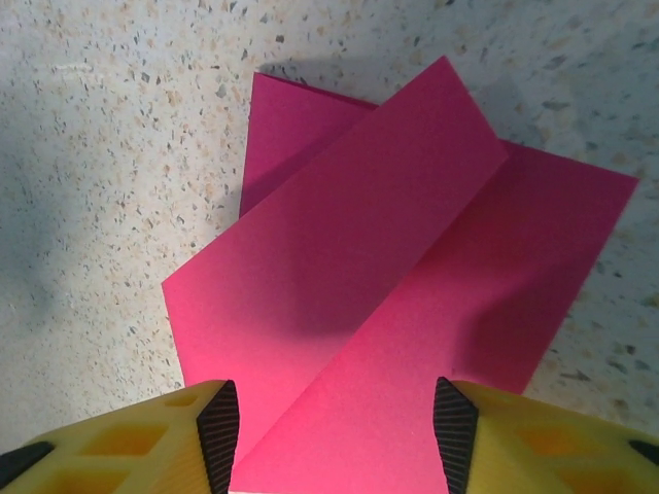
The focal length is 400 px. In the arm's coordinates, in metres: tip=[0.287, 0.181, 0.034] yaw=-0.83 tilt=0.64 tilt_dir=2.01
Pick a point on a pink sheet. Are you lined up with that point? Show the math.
Pink sheet: pixel (391, 268)
Where the gripper would land if lowered straight down: (382, 359)
Error right in the picture ≈ 0.006 m
Error up in the picture ≈ 0.031 m
Picture right, in the arm's axes = (cos(yaw), sin(yaw)) = (cos(-0.83), sin(-0.83)) = (0.675, -0.738)
Picture up, in the arm's axes = (-sin(yaw), cos(yaw)) = (0.738, 0.675)
Move = error right · picture right + error up · picture up = 0.006 · (0.675, -0.738) + 0.031 · (0.738, 0.675) = (0.027, 0.016) m
Goal = tip + move = (0.287, 0.181) + (0.027, 0.016) = (0.314, 0.197) m
Length of the move = √(0.027² + 0.016²) = 0.031 m
Lined up (within 0.02 m)? 0.031 ≥ 0.02, so no
